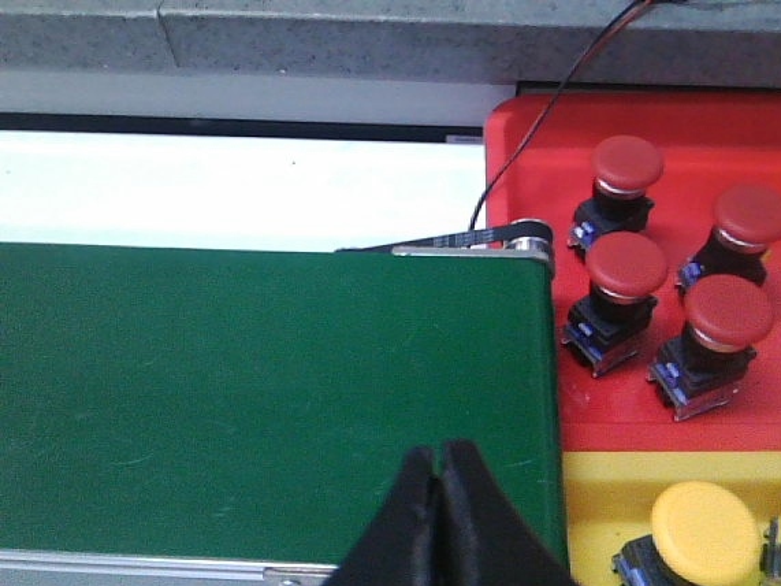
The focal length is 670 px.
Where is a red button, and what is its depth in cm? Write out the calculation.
Location: (627, 266)
Endpoints: (587, 264), (665, 264)
Apparent span = 665 − 587 = 78 px
Actual span ≈ 3.5 cm
Depth = focal length × actual span / apparent span = 670 × 3.5 / 78 = 30.1 cm
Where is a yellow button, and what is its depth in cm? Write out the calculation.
Location: (706, 534)
Endpoints: (671, 567), (739, 499)
Apparent span = √((739 − 671)² + (567 − 499)²) = 96 px
Actual span ≈ 3.6 cm
Depth = focal length × actual span / apparent span = 670 × 3.6 / 96 = 25.1 cm
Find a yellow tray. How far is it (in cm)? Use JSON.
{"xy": [612, 486], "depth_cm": 30.2}
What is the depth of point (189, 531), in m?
0.25
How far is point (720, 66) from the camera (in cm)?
40.9
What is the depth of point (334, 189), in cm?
45.5
